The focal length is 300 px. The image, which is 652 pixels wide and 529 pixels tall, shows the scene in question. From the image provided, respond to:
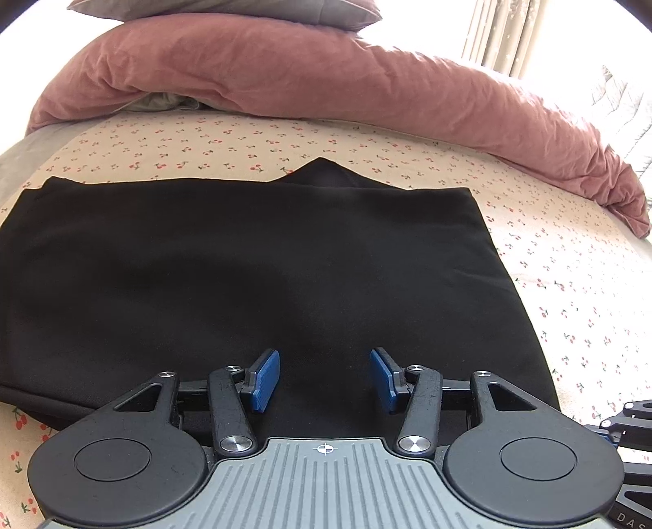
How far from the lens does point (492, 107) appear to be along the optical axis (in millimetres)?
434

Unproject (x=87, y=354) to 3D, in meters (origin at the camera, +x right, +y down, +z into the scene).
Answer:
(-0.135, 0.042, 0.129)

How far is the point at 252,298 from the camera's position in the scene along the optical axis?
0.597 feet

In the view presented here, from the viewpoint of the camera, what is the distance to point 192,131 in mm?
371

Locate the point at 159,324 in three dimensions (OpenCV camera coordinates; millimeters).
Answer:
(-97, 25, 156)

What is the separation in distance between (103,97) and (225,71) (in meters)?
0.245

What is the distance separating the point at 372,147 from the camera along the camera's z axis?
1.361 feet

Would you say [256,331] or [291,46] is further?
[291,46]

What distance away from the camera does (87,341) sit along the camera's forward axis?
135 millimetres

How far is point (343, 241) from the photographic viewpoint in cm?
23.6

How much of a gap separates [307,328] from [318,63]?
1.331 ft

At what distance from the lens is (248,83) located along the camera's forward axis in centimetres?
38.7

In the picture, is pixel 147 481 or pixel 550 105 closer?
pixel 147 481

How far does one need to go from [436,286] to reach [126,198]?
0.891 ft

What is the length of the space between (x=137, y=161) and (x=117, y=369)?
0.288m

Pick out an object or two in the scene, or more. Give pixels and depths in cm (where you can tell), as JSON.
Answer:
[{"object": "rolled pink duvet", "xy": [326, 81], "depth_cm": 38.5}, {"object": "black pants", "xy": [260, 276], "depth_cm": 19.1}, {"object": "grey pillow", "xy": [220, 9]}, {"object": "bright window", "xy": [568, 42]}, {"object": "cherry-print bed sheet", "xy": [570, 309], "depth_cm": 23.8}]

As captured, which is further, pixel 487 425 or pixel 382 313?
pixel 382 313

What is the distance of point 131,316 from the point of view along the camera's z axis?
154 millimetres
